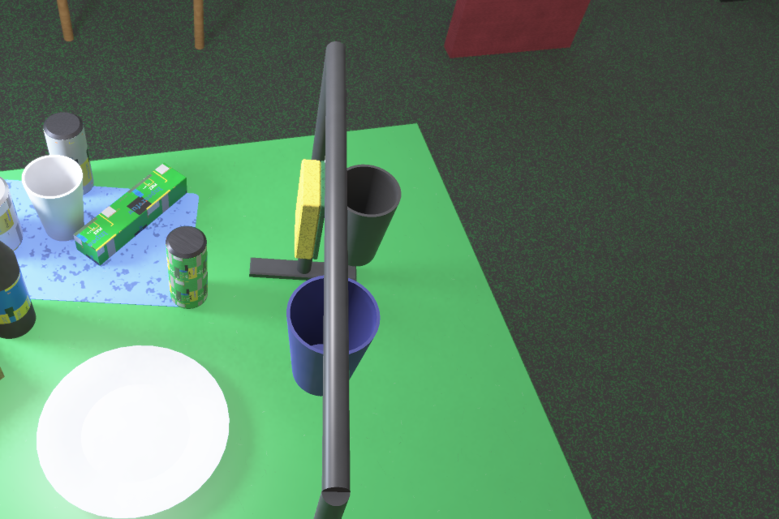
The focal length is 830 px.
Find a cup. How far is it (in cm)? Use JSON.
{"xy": [312, 330], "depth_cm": 79.1}
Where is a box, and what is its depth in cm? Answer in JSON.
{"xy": [131, 214], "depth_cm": 121.0}
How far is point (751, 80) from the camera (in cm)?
290.3
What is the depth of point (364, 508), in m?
1.058
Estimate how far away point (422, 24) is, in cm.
277.8
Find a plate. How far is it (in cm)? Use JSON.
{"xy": [132, 431], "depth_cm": 106.1}
